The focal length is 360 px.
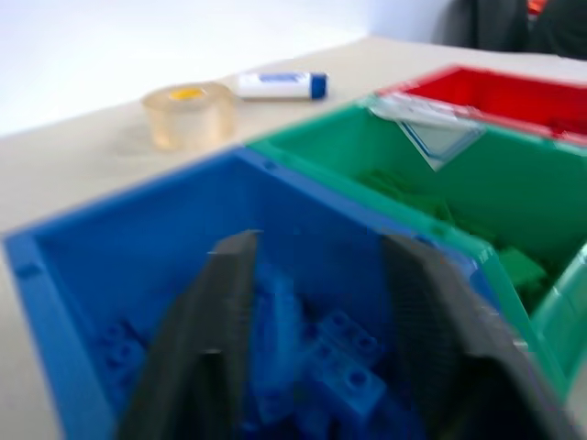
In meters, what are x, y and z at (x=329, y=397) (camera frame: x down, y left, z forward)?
(0.071, -0.015, 0.144)

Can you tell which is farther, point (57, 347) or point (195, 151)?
point (195, 151)

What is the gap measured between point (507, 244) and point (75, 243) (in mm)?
250

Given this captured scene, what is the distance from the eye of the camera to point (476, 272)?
122 mm

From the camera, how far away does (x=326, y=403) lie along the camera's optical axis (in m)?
0.15

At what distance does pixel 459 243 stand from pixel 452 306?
0.243ft

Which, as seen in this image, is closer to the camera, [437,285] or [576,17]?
[437,285]

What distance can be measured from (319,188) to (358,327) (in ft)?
0.22

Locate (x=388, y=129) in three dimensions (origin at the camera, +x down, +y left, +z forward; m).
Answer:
(-0.069, -0.072, 0.270)

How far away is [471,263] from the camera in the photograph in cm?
12.2

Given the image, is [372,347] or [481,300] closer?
[481,300]

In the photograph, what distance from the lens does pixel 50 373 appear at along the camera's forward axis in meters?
0.10

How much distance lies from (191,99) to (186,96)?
0.01 m

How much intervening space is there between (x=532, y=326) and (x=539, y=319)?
11 millimetres

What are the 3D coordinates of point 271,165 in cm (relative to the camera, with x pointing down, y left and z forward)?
(-3.0, 1.1, 18.9)

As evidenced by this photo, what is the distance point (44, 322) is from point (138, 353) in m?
0.06

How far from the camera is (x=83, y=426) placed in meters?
0.09

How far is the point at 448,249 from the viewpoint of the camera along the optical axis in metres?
0.13

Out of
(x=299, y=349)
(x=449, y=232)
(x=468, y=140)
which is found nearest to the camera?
(x=449, y=232)

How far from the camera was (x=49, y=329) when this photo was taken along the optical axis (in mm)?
113

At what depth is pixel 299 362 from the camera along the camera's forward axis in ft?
0.51

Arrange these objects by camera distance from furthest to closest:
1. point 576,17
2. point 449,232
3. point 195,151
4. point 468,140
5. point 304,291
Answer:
1. point 576,17
2. point 195,151
3. point 468,140
4. point 304,291
5. point 449,232

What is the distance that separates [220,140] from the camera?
0.40 m
